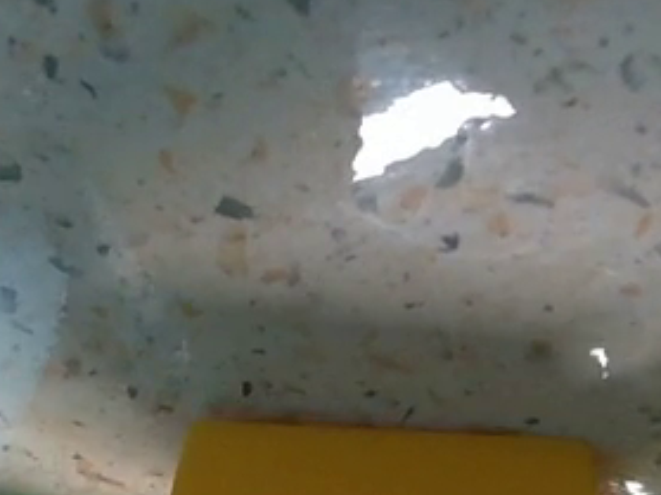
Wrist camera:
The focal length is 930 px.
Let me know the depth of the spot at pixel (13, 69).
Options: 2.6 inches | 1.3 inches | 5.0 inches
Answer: 2.6 inches
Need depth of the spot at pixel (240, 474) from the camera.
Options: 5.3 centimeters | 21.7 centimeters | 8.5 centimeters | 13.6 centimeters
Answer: 8.5 centimeters
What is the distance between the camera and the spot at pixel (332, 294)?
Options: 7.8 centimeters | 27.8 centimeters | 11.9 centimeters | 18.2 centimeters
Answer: 7.8 centimeters
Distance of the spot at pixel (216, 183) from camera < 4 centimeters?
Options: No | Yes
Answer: No
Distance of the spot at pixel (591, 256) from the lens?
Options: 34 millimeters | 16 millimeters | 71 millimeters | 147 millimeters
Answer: 71 millimeters
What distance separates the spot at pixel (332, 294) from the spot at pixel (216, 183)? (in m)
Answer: 0.014 meters
